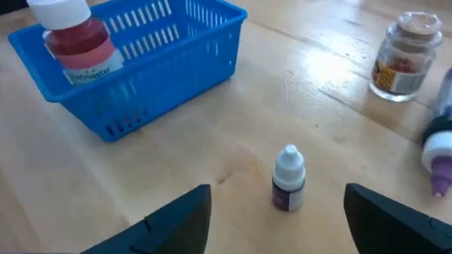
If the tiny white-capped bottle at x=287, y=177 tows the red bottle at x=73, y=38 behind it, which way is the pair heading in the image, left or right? right
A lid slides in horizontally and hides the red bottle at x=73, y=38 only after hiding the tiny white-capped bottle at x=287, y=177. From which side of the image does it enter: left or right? right
